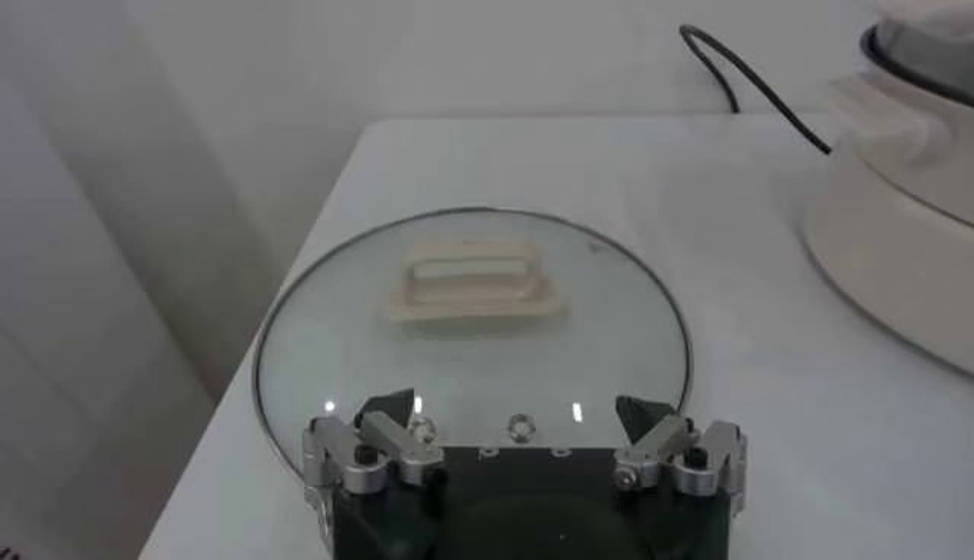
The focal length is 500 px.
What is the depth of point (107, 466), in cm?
55.6
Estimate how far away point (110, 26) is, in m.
0.557
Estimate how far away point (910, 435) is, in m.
0.274
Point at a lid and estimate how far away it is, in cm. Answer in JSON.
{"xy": [387, 323], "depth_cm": 34.1}
